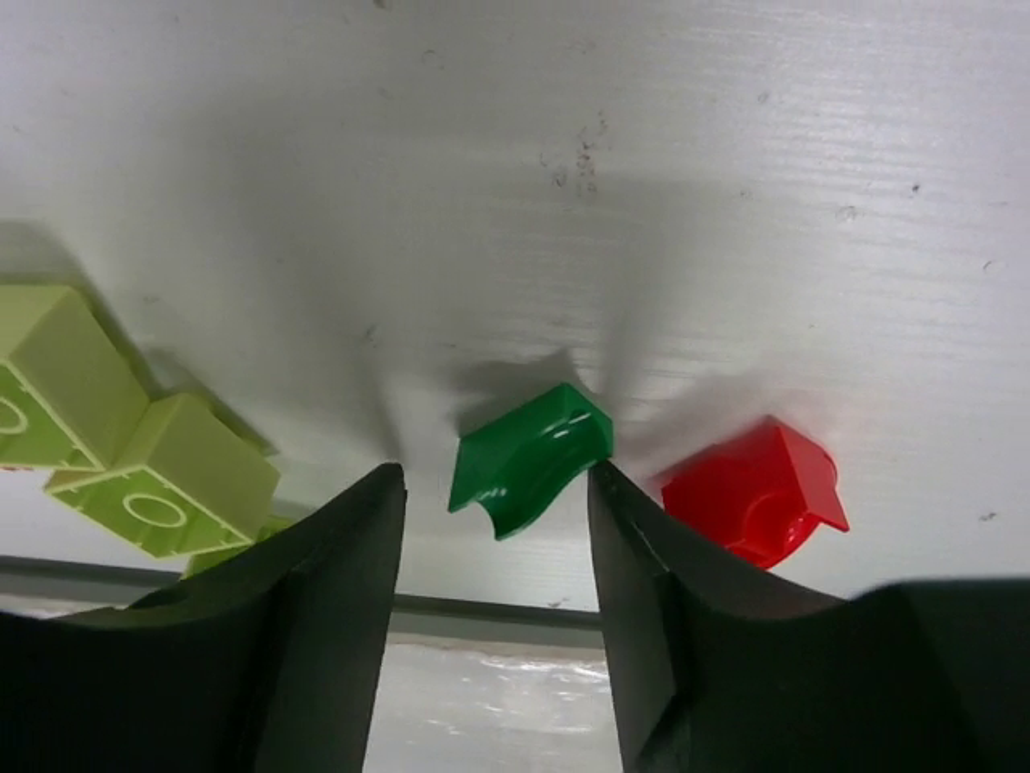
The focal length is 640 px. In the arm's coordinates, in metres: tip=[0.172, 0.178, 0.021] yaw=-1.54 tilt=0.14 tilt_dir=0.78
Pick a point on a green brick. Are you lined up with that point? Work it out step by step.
Green brick: pixel (528, 456)
Where the gripper would land: (495, 473)
Error right in the image ≈ 0.007 m
Error up in the image ≈ 0.016 m
Image right, in the arm's axes = (cos(yaw), sin(yaw)) = (cos(-1.54), sin(-1.54)) = (0.031, -1.000)
Image up, in the arm's axes = (-sin(yaw), cos(yaw)) = (1.000, 0.031)
Move = error right × image right + error up × image up = 0.007 × (0.031, -1.000) + 0.016 × (1.000, 0.031) = (0.016, -0.007) m
Goal = tip + move = (0.172, 0.178) + (0.016, -0.007) = (0.188, 0.171) m
Length of the move = √(0.016² + (-0.007)²) = 0.017 m
Lined up (within 0.02 m)? 0.017 < 0.02, so yes
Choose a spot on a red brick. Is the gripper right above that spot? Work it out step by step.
Red brick: pixel (757, 488)
Where the gripper would land: (495, 473)
Error right in the image ≈ 0.054 m
Error up in the image ≈ 0.013 m (measured in the arm's xy plane; from this camera angle, the point appears below the landing spot)
Image right, in the arm's axes = (cos(yaw), sin(yaw)) = (cos(-1.54), sin(-1.54)) = (0.031, -1.000)
Image up, in the arm's axes = (-sin(yaw), cos(yaw)) = (1.000, 0.031)
Move = error right × image right + error up × image up = 0.054 × (0.031, -1.000) + 0.013 × (1.000, 0.031) = (0.015, -0.054) m
Goal = tip + move = (0.172, 0.178) + (0.015, -0.054) = (0.187, 0.124) m
Length of the move = √(0.015² + (-0.054)²) = 0.056 m
Lined up (within 0.02 m)? 0.056 ≥ 0.02, so no
